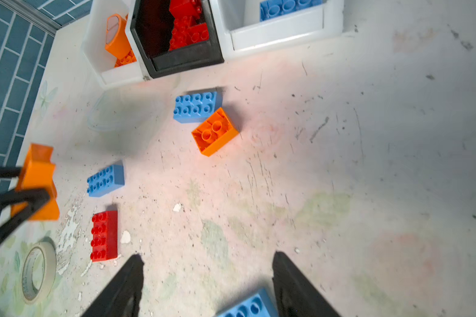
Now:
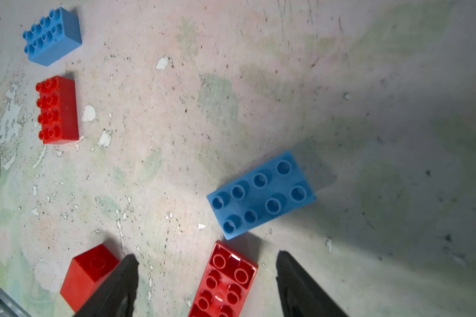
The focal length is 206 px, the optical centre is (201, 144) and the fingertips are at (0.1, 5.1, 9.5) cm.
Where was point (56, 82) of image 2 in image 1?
[106, 215]
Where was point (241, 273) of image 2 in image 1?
out of view
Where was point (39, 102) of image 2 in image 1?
[93, 229]
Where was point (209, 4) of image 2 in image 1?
[206, 172]
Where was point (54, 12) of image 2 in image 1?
[109, 167]
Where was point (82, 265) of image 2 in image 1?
out of view
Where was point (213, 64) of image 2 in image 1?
[210, 214]
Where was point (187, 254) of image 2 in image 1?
out of view
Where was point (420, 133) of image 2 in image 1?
[346, 285]
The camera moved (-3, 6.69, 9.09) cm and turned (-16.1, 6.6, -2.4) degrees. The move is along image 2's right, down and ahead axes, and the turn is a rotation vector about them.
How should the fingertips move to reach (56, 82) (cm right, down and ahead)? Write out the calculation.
Same point in image 1: (106, 215)
Lens distortion: small, but non-square pixels can throw off triangulation
Depth by eye ≈ 21.5 cm
Right of the camera ≈ -15.3 cm
Down from the camera ≈ -6.1 cm
From the fingertips = (right, down, depth) - fingertips = (-15.3, -6.1, 21.5) - (0.1, 5.1, 9.5) = (-15.4, -11.2, 12.0) cm
Between the fingers? no
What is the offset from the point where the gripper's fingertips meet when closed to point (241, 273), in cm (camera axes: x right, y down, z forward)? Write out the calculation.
Same point in image 1: out of view, so can't triangulate
Depth by eye ≈ 13.8 cm
Right of the camera ≈ 2.6 cm
Down from the camera ≈ 8.1 cm
From the fingertips = (right, down, depth) - fingertips = (2.6, 8.1, 13.8) - (0.1, 5.1, 9.5) = (2.5, 3.0, 4.3) cm
Between the fingers? no
